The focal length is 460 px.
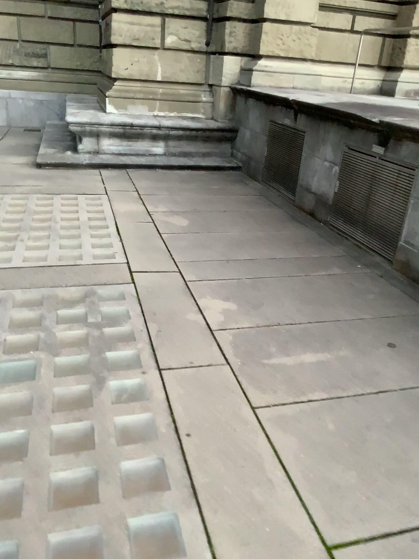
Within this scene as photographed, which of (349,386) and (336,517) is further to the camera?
(349,386)

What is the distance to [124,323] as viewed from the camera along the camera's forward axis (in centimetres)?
291

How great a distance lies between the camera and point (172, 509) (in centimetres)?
170

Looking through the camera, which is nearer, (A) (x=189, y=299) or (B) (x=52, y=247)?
(A) (x=189, y=299)

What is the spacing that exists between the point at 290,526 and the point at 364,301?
6.94 ft

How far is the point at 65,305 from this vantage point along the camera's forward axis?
120 inches

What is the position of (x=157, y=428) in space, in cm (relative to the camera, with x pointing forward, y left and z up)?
(209, 23, -70)

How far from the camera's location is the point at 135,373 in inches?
96.2

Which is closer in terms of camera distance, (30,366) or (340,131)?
(30,366)

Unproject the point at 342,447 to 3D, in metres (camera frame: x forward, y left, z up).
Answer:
(2.05, -0.59, -0.77)

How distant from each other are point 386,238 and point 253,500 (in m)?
3.08

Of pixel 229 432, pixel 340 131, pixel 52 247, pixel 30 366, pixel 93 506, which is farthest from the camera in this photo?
pixel 340 131

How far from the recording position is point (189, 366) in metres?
2.54

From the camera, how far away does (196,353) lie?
2658 mm

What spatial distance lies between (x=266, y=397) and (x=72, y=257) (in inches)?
85.3

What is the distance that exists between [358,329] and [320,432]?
1.09 meters

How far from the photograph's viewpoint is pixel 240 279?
3654 mm

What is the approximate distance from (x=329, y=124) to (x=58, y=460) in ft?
14.1

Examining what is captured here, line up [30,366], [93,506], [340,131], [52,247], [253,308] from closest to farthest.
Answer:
[93,506], [30,366], [253,308], [52,247], [340,131]

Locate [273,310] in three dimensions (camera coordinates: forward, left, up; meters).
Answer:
(3.21, -0.45, -0.25)

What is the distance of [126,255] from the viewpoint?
393cm

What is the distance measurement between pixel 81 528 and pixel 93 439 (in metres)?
0.43

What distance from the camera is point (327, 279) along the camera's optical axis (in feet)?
12.4
